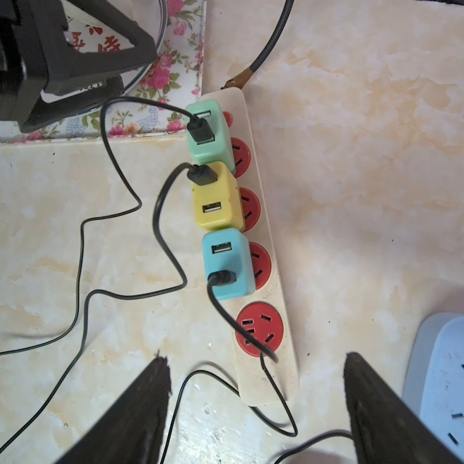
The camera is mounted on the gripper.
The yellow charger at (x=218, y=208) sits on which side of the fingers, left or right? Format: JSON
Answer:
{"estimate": "left"}
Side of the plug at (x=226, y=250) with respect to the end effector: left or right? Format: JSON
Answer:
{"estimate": "left"}
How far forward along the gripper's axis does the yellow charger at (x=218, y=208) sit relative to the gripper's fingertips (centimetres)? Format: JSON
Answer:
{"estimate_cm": 9.4}
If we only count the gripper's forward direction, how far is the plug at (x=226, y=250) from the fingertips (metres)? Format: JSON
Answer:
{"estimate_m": 0.077}
